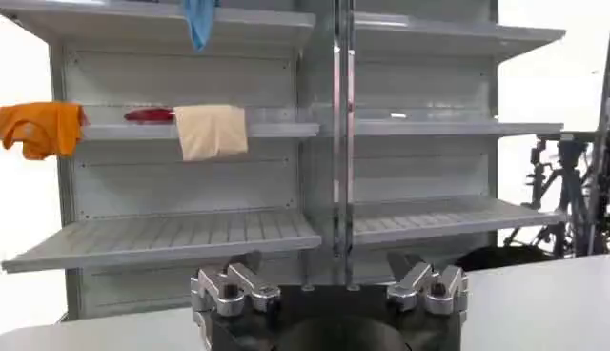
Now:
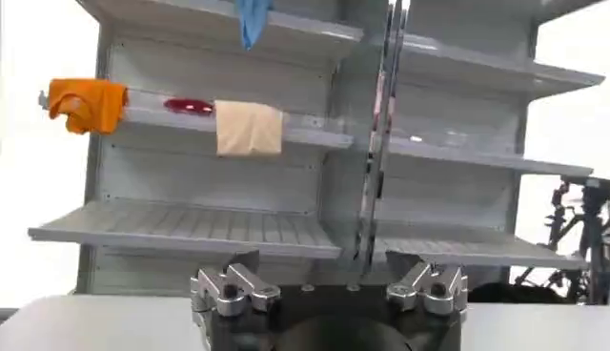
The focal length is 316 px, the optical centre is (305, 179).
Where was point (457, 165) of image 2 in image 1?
[433, 137]
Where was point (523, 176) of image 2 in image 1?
[500, 140]
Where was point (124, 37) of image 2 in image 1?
[76, 53]
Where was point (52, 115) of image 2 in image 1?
[7, 145]
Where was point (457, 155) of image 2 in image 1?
[427, 129]
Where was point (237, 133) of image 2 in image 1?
[200, 136]
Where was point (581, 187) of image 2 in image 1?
[556, 142]
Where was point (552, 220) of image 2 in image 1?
[532, 179]
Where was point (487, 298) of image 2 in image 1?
[478, 263]
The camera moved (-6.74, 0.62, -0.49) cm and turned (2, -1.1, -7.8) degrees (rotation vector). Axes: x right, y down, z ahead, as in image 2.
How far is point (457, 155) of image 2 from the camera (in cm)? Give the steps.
Match in image 1: (427, 129)
Lens distortion: small
Corrected for the turn = (427, 129) rotated by (-2, 1.1, 7.8) degrees = (438, 157)
Parallax in x = 438 - 457 = -19 px
Pixels from centre = 438 - 305 = 133 px
Depth = (focal length × move right - pixels from centre × move ahead) / parallax = (316 × (-6.74) - 133 × (-0.49)) / (-19) = (-2129.84 - (-65.17)) / (-19) = -2064.67 / (-19) = 108.7 cm
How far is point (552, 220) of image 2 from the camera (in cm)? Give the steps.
Match in image 1: (532, 179)
Lens distortion: small
Corrected for the turn = (532, 179) rotated by (-2, 1.1, 7.8) degrees = (539, 222)
Parallax in x = 539 - 552 = -13 px
Pixels from centre = 539 - 305 = 234 px
Depth = (focal length × move right - pixels from centre × move ahead) / parallax = (316 × (-6.74) - 234 × (-0.49)) / (-13) = (-2129.84 - (-114.66)) / (-13) = -2015.18 / (-13) = 155.0 cm
